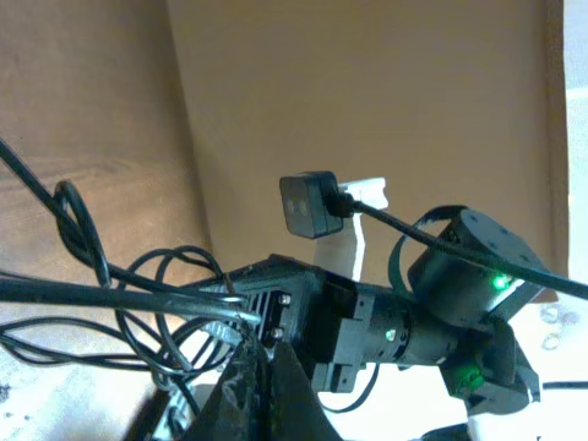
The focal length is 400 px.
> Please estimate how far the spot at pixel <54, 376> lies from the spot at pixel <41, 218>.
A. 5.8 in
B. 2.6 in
A
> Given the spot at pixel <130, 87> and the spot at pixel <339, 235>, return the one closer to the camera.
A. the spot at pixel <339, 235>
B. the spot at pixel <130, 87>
A
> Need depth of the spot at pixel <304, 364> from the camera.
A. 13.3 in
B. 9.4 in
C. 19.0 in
B
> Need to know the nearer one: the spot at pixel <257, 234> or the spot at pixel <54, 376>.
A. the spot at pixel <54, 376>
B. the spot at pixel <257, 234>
A
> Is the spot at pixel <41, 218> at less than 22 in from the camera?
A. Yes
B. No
A
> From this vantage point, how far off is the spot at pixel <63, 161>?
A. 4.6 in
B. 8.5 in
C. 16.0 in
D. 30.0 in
C
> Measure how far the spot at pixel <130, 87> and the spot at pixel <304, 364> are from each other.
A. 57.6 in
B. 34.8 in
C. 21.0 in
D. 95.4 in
C
